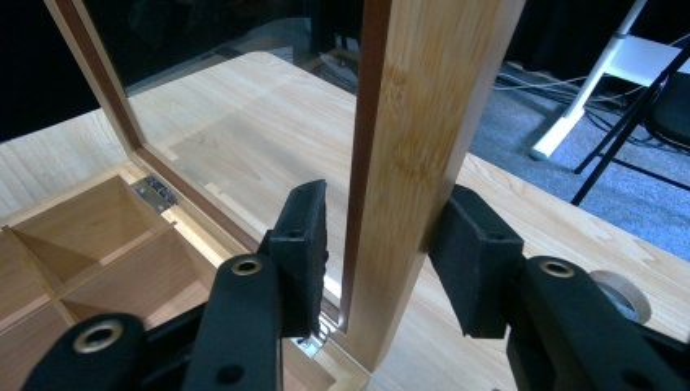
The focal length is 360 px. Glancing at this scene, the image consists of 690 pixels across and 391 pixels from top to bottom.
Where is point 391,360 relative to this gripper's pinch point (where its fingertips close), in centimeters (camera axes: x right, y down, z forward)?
(2.4, 10.8, 13.2)

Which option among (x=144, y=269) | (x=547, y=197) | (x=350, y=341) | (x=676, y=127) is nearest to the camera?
(x=350, y=341)

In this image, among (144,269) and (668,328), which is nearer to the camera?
(144,269)

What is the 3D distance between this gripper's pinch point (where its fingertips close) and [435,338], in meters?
0.184

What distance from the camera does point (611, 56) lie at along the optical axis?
1328mm

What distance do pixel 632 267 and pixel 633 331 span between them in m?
0.336

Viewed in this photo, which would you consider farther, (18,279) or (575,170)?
(575,170)

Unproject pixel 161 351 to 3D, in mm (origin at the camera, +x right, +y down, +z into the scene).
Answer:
(-32, 27, 62)

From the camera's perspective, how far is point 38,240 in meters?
0.229

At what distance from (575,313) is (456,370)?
0.215 meters

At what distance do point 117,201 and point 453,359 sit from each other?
0.267 m

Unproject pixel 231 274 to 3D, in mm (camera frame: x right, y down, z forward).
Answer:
(-21, 15, 67)

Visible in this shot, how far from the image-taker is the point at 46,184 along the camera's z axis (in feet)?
1.109

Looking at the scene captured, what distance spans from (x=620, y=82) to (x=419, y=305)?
1.898 metres

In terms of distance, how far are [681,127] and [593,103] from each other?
1038 millimetres

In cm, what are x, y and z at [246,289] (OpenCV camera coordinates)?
(-1.7, 1.7, 6.3)

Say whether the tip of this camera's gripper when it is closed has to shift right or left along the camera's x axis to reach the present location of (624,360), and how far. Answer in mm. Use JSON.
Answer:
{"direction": "right", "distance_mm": 30}

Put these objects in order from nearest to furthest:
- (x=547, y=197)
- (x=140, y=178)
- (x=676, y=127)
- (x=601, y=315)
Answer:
(x=601, y=315) → (x=140, y=178) → (x=547, y=197) → (x=676, y=127)

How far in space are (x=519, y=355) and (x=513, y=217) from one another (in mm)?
305

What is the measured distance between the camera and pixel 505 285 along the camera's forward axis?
74mm

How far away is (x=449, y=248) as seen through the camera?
0.088 metres

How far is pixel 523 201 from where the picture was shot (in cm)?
36.3

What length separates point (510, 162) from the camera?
1.362 m

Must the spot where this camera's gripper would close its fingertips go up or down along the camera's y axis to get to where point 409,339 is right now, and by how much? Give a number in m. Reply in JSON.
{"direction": "down", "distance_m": 0.098}

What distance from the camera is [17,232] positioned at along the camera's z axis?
0.712 feet

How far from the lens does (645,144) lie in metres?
1.489
